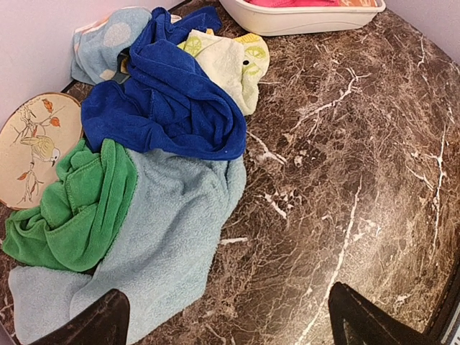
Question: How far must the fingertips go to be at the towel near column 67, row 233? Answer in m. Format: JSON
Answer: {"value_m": 0.214}

